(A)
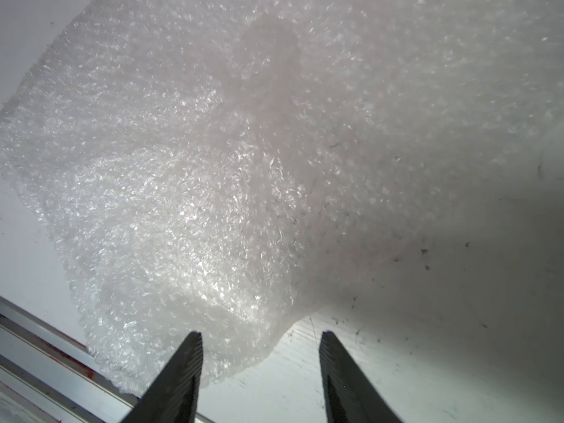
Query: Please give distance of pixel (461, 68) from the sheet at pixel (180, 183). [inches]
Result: About 8.1 inches
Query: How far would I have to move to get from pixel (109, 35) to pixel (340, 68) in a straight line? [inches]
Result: About 7.6 inches
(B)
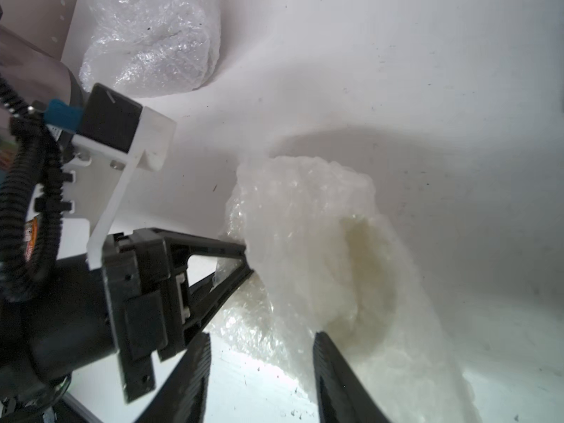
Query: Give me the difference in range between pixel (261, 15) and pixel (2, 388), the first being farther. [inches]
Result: About 7.4 inches
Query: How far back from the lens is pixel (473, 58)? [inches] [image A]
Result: About 6.5 inches
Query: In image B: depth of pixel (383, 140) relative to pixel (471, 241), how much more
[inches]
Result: About 1.1 inches
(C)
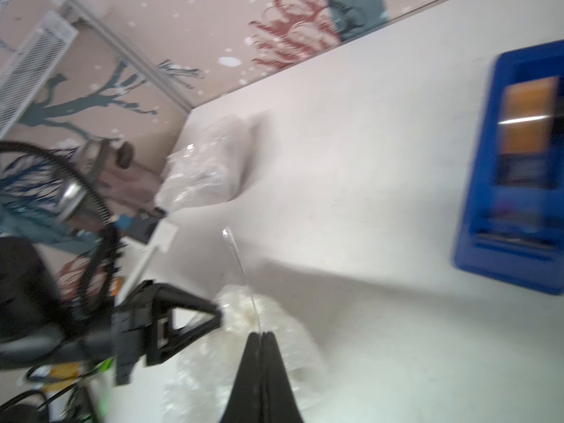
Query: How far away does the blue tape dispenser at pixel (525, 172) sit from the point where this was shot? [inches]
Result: About 6.8 inches
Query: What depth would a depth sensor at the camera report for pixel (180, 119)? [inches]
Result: About 31.1 inches
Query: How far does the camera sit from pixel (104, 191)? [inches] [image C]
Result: About 18.1 inches
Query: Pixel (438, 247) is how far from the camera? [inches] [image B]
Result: About 7.5 inches
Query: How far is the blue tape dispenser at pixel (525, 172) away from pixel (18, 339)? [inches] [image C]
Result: About 15.4 inches
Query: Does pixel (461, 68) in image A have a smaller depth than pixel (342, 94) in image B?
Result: Yes
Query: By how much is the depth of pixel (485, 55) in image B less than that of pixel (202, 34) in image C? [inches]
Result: 13.9 inches
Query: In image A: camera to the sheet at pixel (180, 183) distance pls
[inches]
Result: About 6.9 inches
